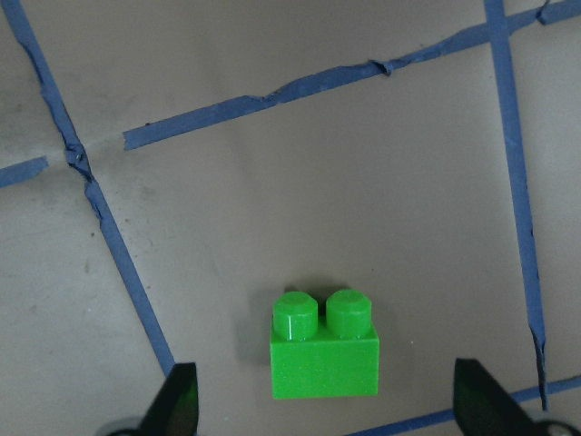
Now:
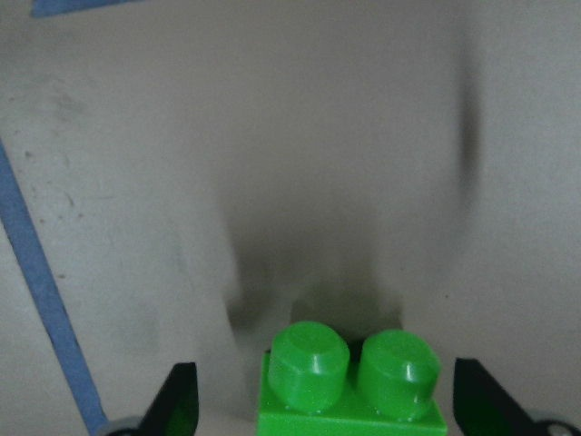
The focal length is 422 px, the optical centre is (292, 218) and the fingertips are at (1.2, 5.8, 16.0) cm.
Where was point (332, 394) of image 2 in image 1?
[311, 328]
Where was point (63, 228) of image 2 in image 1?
[147, 258]
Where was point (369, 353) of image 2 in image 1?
[330, 304]
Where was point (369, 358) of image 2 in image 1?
[331, 306]
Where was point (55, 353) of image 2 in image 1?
[147, 336]
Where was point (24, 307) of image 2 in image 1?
[128, 309]
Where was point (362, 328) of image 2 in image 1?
[329, 293]
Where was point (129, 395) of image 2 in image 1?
[192, 356]
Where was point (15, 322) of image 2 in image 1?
[123, 318]
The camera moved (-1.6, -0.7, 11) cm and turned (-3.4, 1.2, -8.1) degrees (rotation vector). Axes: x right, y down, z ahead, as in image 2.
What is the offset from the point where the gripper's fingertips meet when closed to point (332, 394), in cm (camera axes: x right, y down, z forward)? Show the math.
Match in image 1: (311, 328)
Lens distortion: small
With the camera's turn undone = (311, 328) rotated by (3.4, -1.2, 8.1) degrees = (288, 303)
Parallax in y = 303 − 394 = -91 px
Pixels from centre = 303 − 218 = 85 px
Depth = (focal length × move down − pixels from centre × move ahead) ÷ parallax = (422 × (-0.7) − 85 × 11) ÷ (-91) = (-295.4 − 935) ÷ (-91) = -1230.4 ÷ (-91) = 13.5 cm
Right of the camera = (x − centre x) × depth ÷ focal length = (332 − 292) × 13.5 ÷ 422 = 1.3 cm
Down from the camera = (y − centre y) × depth ÷ focal length = (394 − 218) × 13.5 ÷ 422 = 5.6 cm
From the fingertips = (right, down, depth) − fingertips = (1.3, 5.6, 13.5) − (1.2, 5.8, 16.0) = (0.1, -0.2, -2.5) cm
If I closed now, would that point be between the fingertips? yes
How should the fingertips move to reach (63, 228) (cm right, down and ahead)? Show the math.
Match in image 1: (147, 258)
Lens distortion: small
With the camera's turn undone = (147, 258) rotated by (3.4, -1.2, 8.1) degrees = (135, 212)
Parallax in x = 135 − 63 = 72 px
Pixels from centre = 135 − 292 = -157 px
Depth = (focal length × move right − pixels from centre × move ahead) ÷ parallax = (422 × (-1.6) − (-157) × 11) ÷ 72 = (-675.2 − (-1727)) ÷ 72 = 1051.8 ÷ 72 = 14.6 cm
Right of the camera = (x − centre x) × depth ÷ focal length = (63 − 292) × 14.6 ÷ 422 = -7.9 cm
Down from the camera = (y − centre y) × depth ÷ focal length = (228 − 218) × 14.6 ÷ 422 = 0.3 cm
From the fingertips = (right, down, depth) − fingertips = (-7.9, 0.3, 14.6) − (1.2, 5.8, 16.0) = (-9.1, -5.5, -1.4) cm
If I closed now, would that point be between the fingertips? no
